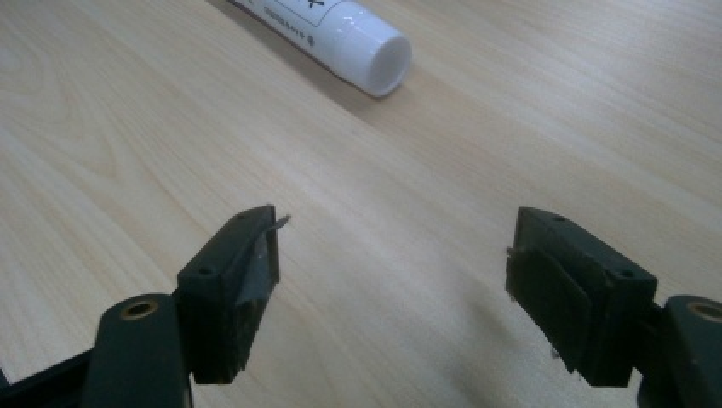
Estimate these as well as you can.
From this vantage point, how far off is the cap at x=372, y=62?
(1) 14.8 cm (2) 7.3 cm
(1)

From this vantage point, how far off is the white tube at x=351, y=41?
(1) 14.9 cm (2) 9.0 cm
(1)

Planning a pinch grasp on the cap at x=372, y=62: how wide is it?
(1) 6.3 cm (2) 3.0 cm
(2)

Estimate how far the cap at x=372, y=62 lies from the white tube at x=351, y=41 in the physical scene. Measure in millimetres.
12 mm.

